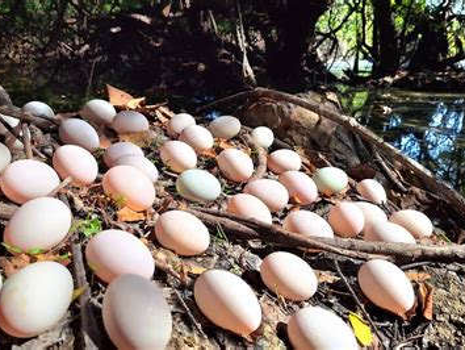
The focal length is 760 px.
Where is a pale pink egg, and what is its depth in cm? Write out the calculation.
Pixel: (118, 255)
Edges: (86, 249), (154, 263)
Span in the image = √((154 - 86)² + (263 - 249)²) = 69 px
Actual span ≈ 5.5 cm
Depth = focal length × actual span / span in the image = 760 × 5.5 / 69 = 60.6 cm
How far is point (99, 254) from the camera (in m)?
0.59
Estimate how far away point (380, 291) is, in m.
0.65
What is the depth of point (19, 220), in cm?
59.9
